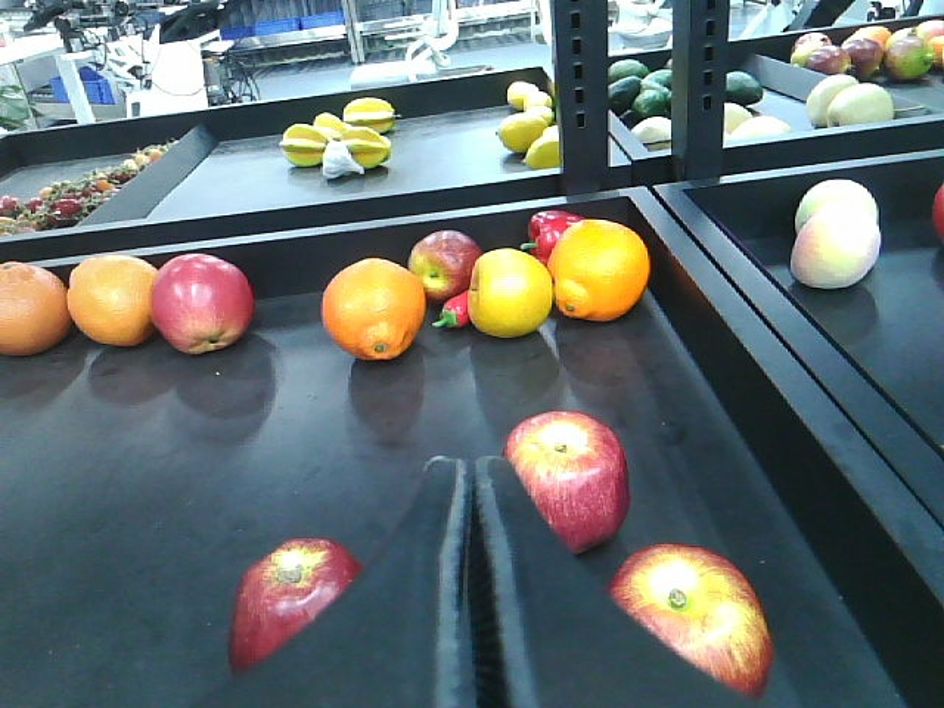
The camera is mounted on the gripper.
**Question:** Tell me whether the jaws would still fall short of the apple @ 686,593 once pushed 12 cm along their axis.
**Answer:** Yes.

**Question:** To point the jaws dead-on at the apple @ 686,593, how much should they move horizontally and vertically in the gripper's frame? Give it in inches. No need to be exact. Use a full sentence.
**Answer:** To line the gripper up with the apple @ 686,593 in its own frame, it should move 4 in right and 6 in down.

